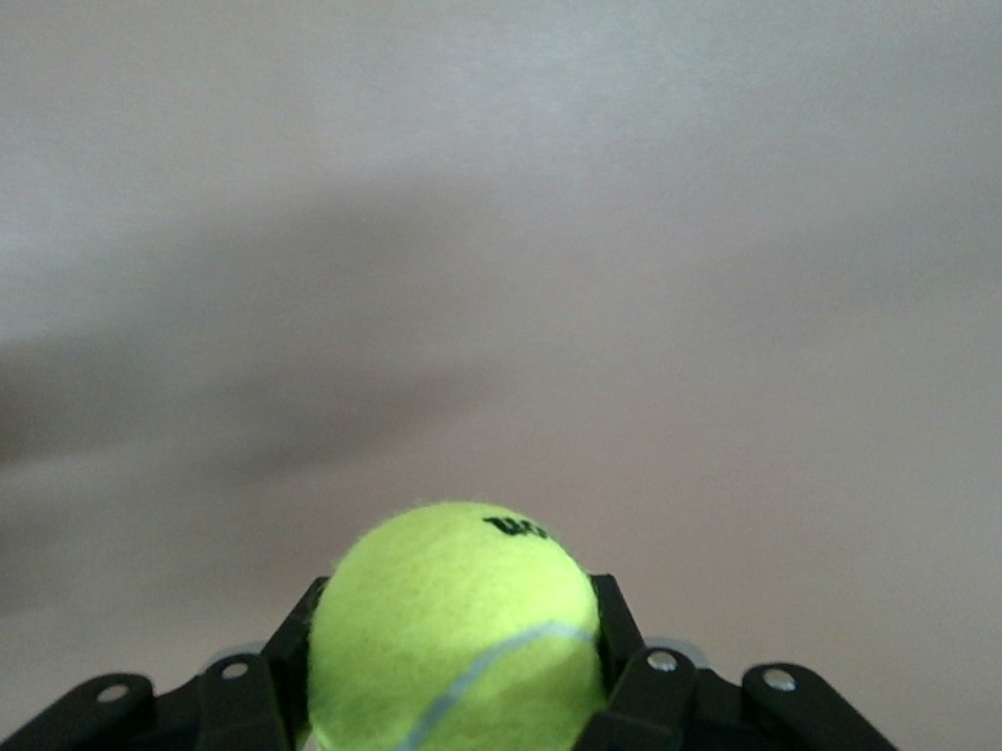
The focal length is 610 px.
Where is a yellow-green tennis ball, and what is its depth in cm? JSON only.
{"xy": [454, 632], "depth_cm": 11.6}
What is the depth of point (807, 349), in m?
0.41
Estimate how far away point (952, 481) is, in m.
0.47
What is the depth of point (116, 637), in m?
0.45
